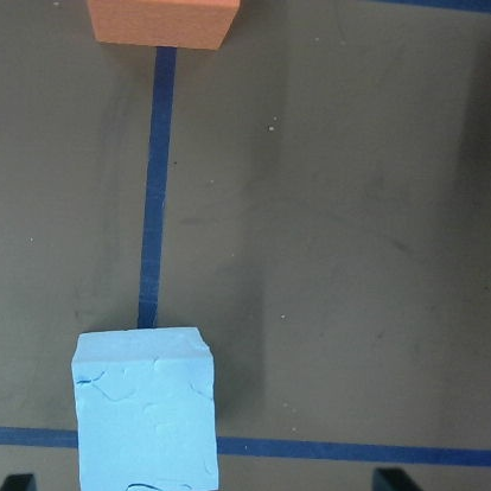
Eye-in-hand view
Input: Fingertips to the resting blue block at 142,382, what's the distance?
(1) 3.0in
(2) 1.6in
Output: 1
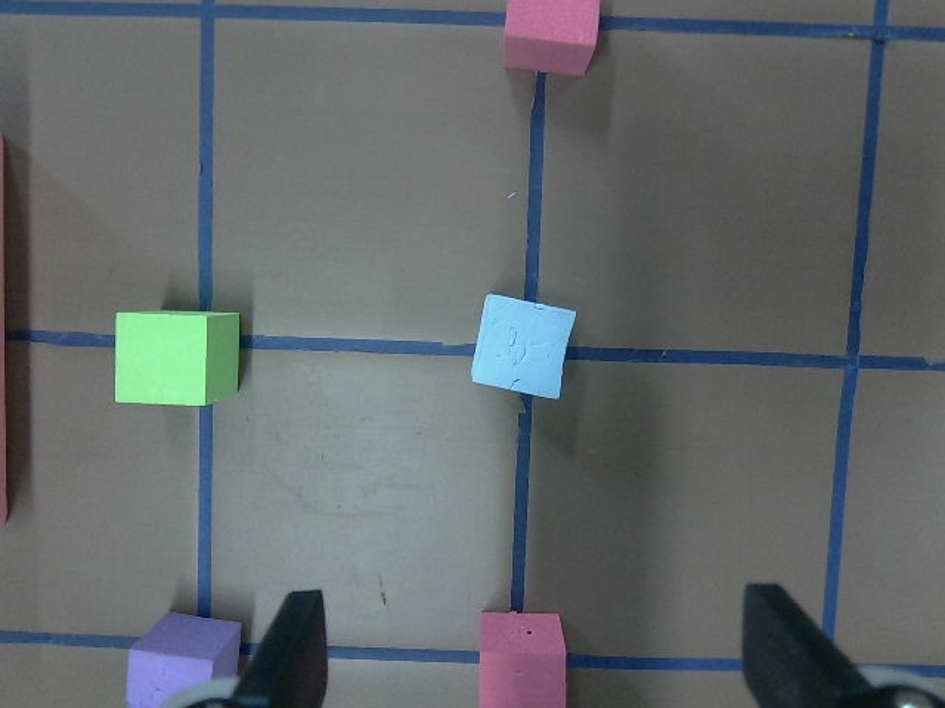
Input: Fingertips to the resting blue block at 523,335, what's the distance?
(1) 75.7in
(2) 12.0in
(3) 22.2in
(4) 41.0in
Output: 2
